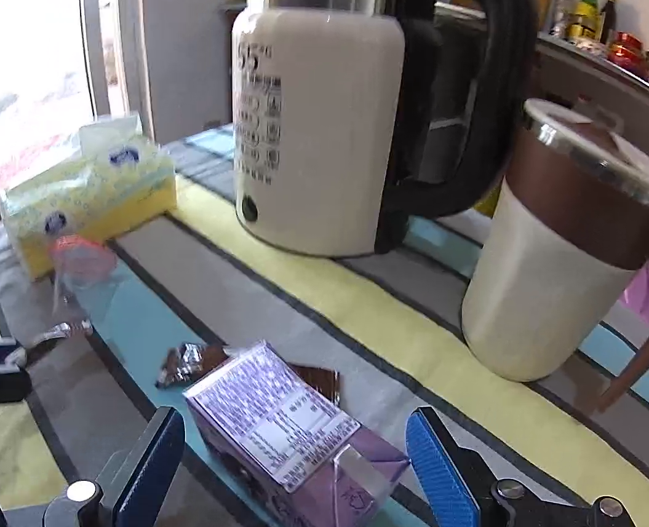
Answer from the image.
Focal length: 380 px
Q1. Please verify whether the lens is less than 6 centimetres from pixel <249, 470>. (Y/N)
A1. N

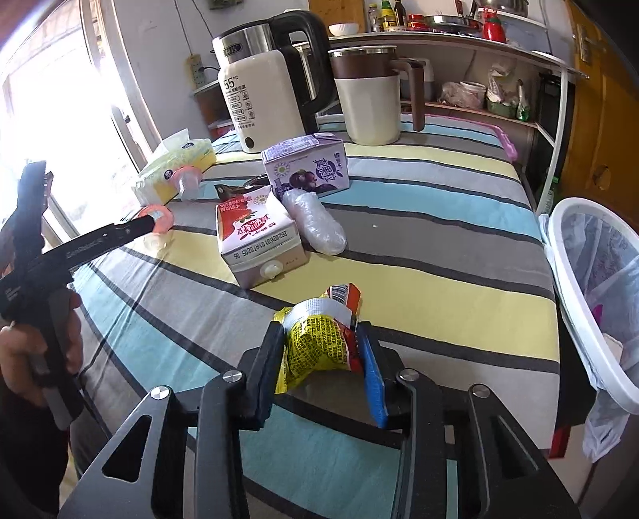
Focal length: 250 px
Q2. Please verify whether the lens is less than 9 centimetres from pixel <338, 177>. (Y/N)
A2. N

